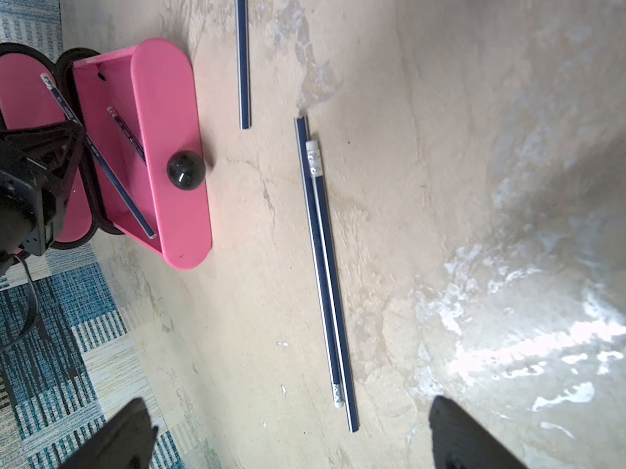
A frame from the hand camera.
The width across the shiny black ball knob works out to 30 millimetres.
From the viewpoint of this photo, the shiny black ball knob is 253 millimetres away.
